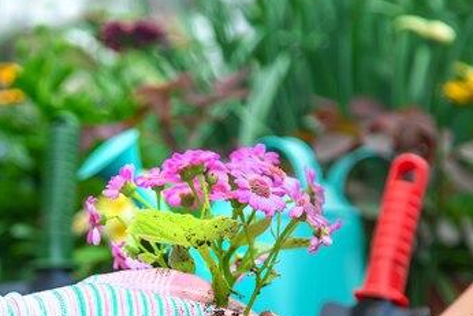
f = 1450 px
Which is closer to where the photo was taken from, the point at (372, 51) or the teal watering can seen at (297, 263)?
The teal watering can seen at (297, 263).
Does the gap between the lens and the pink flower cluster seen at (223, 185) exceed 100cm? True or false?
False.
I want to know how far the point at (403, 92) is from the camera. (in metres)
1.274m.
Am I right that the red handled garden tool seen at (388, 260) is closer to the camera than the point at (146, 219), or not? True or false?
False.
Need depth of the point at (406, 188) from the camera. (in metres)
0.954m.
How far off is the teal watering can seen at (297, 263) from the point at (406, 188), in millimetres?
108mm.
